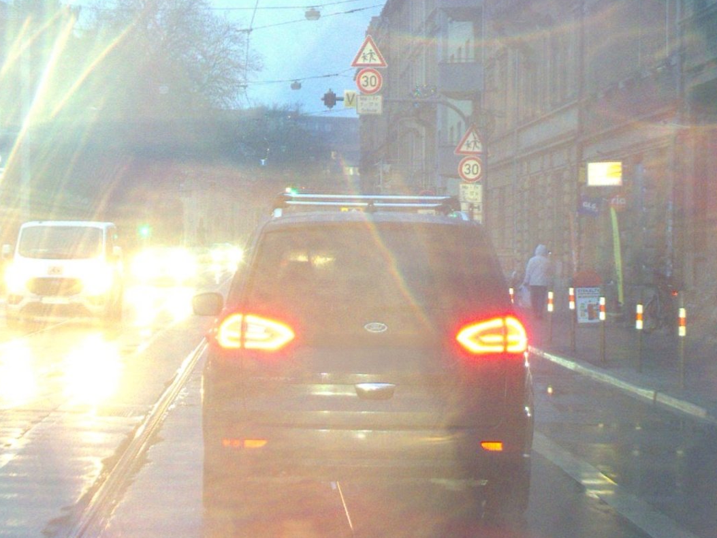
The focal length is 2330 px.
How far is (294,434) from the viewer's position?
1188cm

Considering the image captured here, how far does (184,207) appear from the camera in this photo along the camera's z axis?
1195cm

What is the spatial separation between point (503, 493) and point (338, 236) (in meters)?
1.55

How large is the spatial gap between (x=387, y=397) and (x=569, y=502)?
108 centimetres

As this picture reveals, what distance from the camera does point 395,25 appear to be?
53.2 meters

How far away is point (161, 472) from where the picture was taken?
1182 cm

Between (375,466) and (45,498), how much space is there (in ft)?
5.47

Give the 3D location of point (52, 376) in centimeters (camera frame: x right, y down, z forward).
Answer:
(-155, 54, 1182)

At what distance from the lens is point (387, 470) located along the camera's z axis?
11.8 meters

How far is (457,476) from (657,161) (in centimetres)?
3452

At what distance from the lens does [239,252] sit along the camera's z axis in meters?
11.9

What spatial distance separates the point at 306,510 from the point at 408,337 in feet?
3.35

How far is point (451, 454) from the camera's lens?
1188 centimetres

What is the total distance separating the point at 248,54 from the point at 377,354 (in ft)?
137

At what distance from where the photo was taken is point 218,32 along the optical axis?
175 feet

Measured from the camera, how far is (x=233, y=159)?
39.0 ft

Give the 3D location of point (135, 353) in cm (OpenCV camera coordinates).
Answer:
(-114, 43, 1190)

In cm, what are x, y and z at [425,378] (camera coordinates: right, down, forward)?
(34, 56, 1187)
